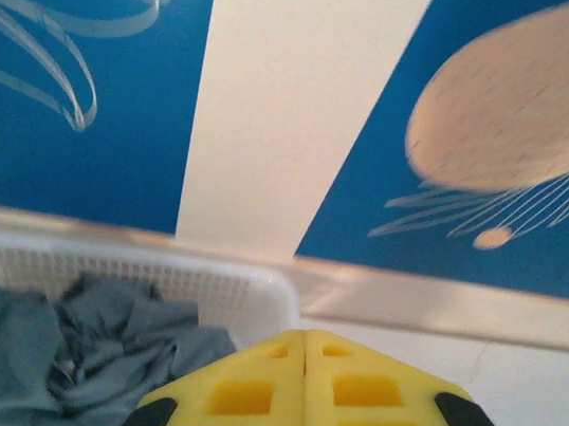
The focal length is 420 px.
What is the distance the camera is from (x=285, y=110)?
0.298 m

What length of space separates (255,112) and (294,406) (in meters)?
0.259

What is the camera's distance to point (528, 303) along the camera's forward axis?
1.728ft

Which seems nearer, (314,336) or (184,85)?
(314,336)

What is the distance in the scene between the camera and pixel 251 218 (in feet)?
1.294

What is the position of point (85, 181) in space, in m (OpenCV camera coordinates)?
(-0.169, -0.027, 0.356)

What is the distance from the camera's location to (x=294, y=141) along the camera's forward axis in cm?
32.0

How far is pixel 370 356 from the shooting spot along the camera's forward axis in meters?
0.077

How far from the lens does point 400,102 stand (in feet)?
0.955

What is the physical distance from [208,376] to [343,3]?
229 mm

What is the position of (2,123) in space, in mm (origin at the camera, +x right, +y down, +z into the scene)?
(-208, -66, 309)

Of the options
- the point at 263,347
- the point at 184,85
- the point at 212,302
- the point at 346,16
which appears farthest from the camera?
the point at 212,302

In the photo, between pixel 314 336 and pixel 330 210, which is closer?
pixel 314 336

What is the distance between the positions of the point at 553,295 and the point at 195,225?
0.446 m

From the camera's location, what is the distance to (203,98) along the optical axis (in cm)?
29.1

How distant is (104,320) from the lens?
38.8 centimetres

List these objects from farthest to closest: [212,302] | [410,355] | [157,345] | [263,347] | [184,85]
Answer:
[410,355] → [212,302] → [157,345] → [184,85] → [263,347]

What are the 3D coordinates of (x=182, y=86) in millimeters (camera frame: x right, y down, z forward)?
(-69, -87, 283)

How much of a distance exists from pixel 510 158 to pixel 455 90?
9.1 centimetres

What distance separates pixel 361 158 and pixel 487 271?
0.790 ft

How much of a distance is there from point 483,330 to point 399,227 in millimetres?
292

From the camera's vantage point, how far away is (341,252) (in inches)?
17.18

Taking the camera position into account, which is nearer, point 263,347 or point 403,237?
point 263,347
